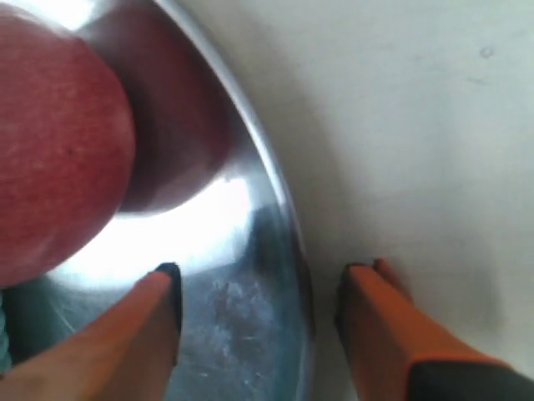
<question>The apple at (x=49, y=142) relative to the end effector axis, up/down, as seen from the wrist camera (centimeters)? Tell me briefly.</question>
<answer>4.6 centimetres up in the wrist view.</answer>
<question>The apple at (x=49, y=142), relative to the gripper: left side or right side? Answer in a sentence.</question>
<answer>That's left.</answer>
<question>What's the z-distance of the apple at (x=49, y=142) from the camera (centimeters)? Answer in a sentence.</question>
<answer>I'd estimate 9.9 centimetres.</answer>
